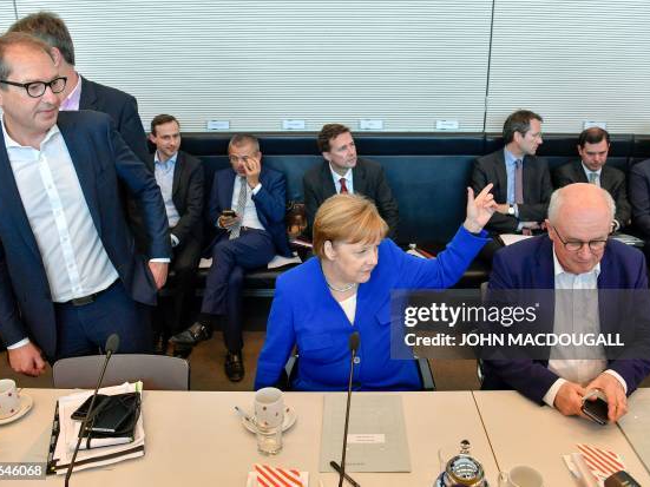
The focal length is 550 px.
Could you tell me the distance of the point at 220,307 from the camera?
3.58 metres

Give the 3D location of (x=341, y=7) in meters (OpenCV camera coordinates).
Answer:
(0.13, -1.90, 4.42)

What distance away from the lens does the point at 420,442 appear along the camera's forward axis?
1.62 m

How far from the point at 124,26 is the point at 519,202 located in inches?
136

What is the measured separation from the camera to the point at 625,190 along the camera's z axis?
13.9ft

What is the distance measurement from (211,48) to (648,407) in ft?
13.1

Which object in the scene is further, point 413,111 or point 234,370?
point 413,111

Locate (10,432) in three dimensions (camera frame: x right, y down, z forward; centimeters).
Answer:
(-97, 58, 169)

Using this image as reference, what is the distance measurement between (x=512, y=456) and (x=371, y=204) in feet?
3.09

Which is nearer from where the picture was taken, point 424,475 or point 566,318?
point 424,475

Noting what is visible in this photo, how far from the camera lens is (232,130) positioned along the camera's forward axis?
472 cm

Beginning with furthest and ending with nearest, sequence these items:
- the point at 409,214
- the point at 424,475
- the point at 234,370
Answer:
the point at 409,214 > the point at 234,370 > the point at 424,475

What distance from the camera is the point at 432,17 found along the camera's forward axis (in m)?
4.43

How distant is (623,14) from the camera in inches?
176

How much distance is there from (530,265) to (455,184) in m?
2.29

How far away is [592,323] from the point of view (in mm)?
2175

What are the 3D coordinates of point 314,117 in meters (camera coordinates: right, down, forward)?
(-0.09, -1.07, 4.68)

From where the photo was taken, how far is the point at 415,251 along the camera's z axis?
13.1 ft

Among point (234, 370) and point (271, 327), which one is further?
point (234, 370)

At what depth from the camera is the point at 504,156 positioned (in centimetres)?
425

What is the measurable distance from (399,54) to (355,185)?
49.9 inches

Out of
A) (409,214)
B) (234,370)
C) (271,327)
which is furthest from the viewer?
(409,214)

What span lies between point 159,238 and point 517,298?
154cm
